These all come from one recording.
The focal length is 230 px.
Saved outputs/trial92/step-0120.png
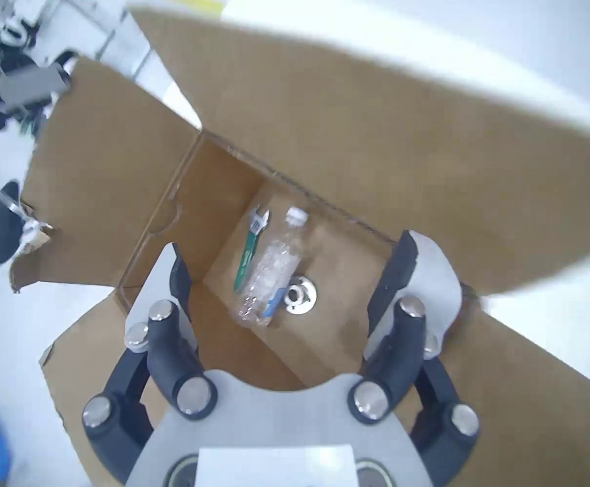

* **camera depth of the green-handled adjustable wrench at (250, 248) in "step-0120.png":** 38.9 centimeters
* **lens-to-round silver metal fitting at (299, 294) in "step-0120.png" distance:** 34.4 centimeters
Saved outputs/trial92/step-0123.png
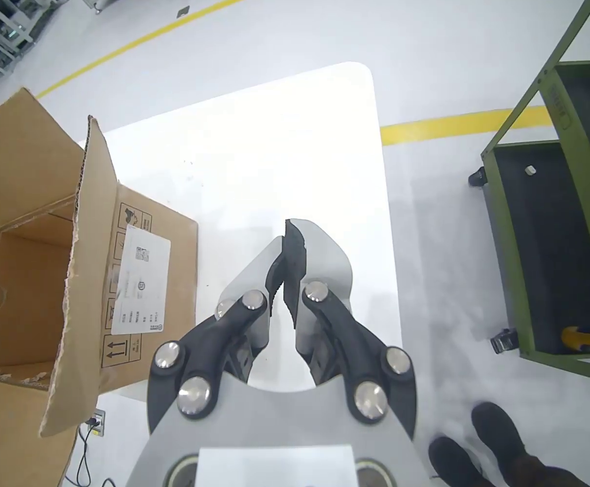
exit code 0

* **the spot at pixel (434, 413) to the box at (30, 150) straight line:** 113.2 centimeters
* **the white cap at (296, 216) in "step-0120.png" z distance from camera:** 33.7 centimeters
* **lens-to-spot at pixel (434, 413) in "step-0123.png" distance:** 75.4 centimeters
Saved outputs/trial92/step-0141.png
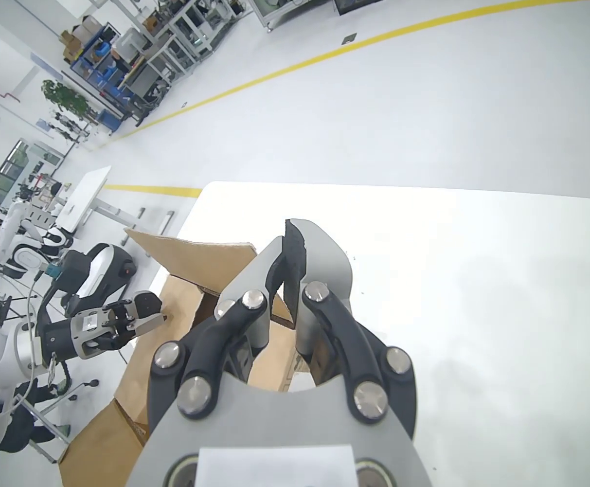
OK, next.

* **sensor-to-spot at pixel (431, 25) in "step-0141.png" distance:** 147.7 centimeters
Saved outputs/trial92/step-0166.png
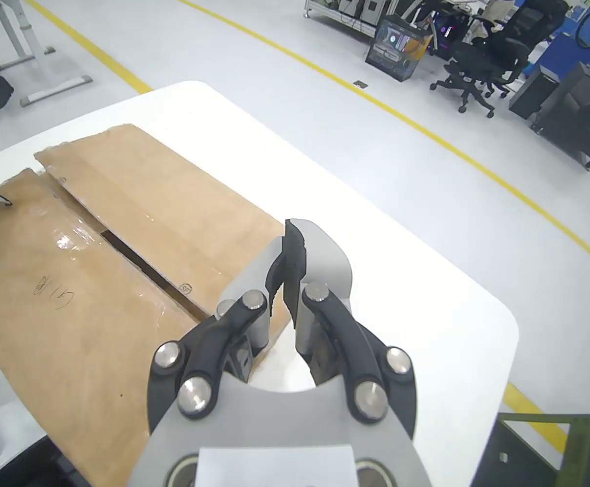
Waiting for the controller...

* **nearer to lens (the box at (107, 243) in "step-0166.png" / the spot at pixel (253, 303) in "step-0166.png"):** the spot at pixel (253, 303) in "step-0166.png"
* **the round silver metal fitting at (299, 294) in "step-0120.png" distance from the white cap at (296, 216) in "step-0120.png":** 11.3 centimeters
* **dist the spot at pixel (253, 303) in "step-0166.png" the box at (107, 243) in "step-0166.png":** 20.0 centimeters
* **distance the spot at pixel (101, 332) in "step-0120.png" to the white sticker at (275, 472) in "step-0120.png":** 31.0 centimeters
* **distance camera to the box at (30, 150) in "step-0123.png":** 22.5 centimeters
